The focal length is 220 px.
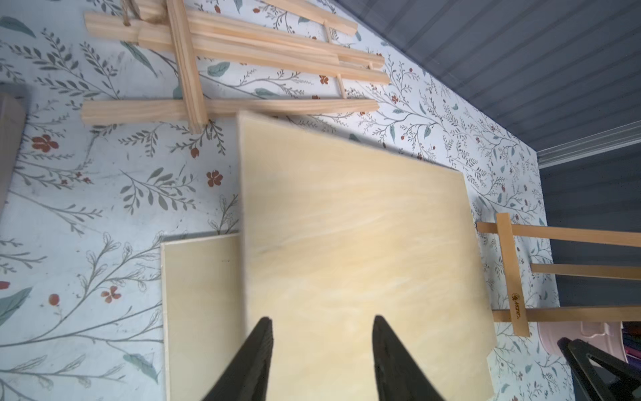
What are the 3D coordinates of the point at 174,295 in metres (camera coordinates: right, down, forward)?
(-0.132, 0.080, 0.203)

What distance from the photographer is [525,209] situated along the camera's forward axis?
1.848ft

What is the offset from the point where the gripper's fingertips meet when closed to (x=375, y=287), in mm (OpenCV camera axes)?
(55, 31, 130)

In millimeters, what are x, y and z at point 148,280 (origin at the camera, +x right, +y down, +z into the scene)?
(-152, 66, 197)

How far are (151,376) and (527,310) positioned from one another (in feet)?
1.717

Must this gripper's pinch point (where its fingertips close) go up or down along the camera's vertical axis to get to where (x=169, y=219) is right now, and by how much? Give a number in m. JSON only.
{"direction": "up", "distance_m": 0.034}

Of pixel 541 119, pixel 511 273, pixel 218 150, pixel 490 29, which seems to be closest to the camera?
pixel 218 150

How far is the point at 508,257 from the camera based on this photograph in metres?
0.383

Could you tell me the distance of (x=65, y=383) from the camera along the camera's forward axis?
0.165 m

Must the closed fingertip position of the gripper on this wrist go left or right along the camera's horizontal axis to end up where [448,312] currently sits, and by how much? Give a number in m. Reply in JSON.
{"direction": "right", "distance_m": 0.183}

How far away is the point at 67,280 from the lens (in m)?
0.175

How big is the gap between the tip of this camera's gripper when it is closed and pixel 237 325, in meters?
0.163

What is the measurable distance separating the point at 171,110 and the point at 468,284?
46.8cm

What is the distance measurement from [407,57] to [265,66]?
303 mm

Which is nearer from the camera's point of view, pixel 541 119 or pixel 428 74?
pixel 428 74

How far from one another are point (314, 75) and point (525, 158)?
649 mm

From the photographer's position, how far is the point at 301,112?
29.2 cm

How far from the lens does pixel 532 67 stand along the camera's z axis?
46.0cm

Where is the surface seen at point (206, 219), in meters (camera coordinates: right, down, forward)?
(-0.116, 0.018, 0.227)

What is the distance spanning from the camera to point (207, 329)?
20.9cm

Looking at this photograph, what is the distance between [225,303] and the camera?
0.220 meters

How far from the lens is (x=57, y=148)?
0.612 feet

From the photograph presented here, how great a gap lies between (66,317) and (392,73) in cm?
50.7

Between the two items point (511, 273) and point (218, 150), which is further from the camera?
point (511, 273)

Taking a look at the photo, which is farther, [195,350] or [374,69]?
[374,69]

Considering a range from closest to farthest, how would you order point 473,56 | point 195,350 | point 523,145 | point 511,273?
point 195,350, point 511,273, point 473,56, point 523,145

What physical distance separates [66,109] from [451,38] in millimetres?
575
